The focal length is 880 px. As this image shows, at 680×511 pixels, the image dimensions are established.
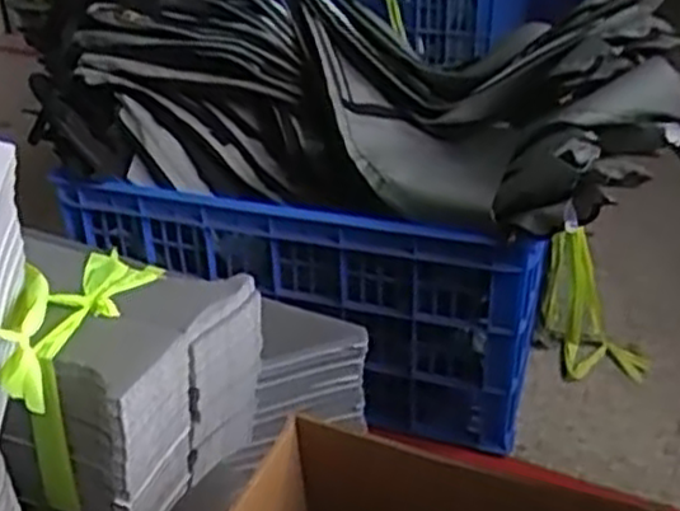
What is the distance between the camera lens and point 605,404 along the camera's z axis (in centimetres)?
164.0

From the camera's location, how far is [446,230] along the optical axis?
1.267 meters

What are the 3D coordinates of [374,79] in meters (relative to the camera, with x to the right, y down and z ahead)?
(0.058, -0.298, 1.480)

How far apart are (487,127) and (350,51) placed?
0.281 metres

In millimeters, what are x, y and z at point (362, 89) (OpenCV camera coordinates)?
(39, -281, 1481)

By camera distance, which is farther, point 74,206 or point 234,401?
point 74,206

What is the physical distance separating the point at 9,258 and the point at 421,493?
1.497 feet

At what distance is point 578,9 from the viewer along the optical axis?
1392 millimetres

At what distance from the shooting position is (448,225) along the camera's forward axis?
1264 millimetres

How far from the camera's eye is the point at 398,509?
857mm

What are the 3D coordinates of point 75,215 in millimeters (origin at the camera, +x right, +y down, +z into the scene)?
(-444, -67, 1451)

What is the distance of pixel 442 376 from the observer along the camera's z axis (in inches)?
55.67

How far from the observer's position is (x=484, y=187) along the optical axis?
1262 millimetres

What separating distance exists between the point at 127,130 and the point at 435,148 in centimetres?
51.2

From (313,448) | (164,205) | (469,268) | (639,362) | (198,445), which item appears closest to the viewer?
(313,448)

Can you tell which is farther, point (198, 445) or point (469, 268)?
point (469, 268)

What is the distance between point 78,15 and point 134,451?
863 millimetres

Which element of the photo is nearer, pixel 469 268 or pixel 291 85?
pixel 469 268

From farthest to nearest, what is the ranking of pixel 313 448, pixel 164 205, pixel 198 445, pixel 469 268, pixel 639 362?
pixel 639 362 → pixel 164 205 → pixel 469 268 → pixel 198 445 → pixel 313 448

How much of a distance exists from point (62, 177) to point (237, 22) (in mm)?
391

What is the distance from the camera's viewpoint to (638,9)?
131.5 centimetres

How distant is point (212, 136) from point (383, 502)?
2.630 ft

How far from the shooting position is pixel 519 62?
1.511 m
